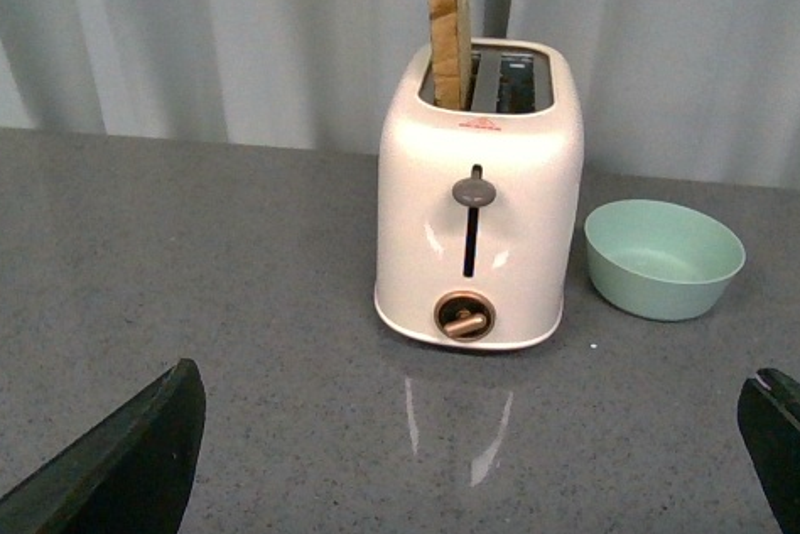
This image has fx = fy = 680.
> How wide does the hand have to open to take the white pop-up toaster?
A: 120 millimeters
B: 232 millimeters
A
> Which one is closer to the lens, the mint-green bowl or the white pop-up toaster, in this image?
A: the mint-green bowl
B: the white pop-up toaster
B
